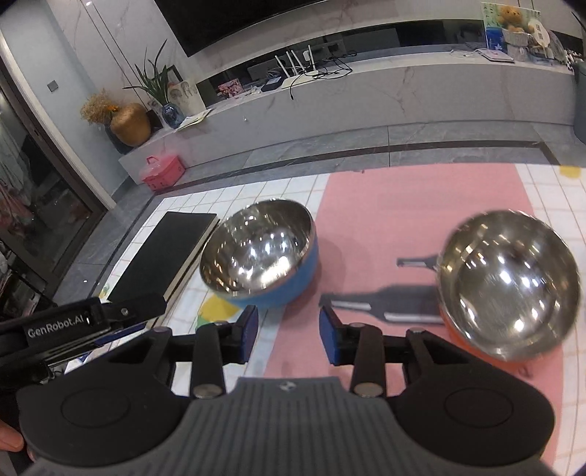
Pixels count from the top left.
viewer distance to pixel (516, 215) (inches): 6.2
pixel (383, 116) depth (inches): 44.2
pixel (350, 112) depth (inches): 45.6
